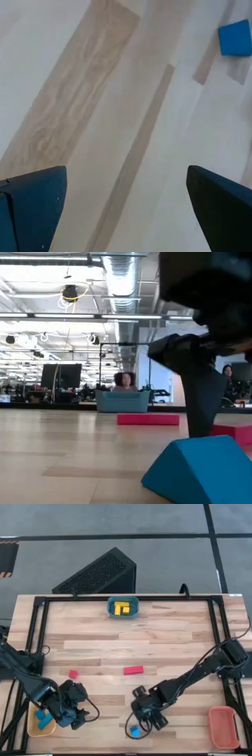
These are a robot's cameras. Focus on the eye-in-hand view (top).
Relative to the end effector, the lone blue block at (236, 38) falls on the right.
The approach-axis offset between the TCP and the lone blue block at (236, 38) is 0.173 metres.
